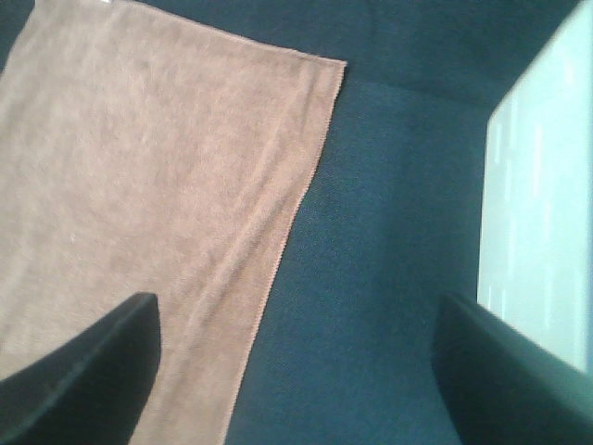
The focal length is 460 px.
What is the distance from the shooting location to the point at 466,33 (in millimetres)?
442

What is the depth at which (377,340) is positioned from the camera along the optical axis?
39.2 centimetres

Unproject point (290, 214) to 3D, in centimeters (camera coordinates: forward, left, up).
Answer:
(41.0, 0.6, -0.7)

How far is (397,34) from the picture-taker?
44.1 cm

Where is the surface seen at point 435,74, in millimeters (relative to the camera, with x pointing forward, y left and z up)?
(434, -130, 123)

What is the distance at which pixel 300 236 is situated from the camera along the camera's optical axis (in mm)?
407

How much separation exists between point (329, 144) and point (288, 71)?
81mm

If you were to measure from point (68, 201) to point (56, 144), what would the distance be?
0.181 feet

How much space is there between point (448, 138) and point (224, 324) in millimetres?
258

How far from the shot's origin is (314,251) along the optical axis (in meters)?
0.41

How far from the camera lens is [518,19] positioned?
0.45 m

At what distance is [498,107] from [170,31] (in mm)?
315

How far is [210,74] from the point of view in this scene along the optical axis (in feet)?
1.43

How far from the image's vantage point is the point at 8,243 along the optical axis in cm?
41.0

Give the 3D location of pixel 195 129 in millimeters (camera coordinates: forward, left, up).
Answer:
(427, 94, 71)

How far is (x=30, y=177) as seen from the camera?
0.42 m

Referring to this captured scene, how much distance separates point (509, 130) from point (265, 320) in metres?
0.25

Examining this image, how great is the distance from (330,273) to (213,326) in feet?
0.36
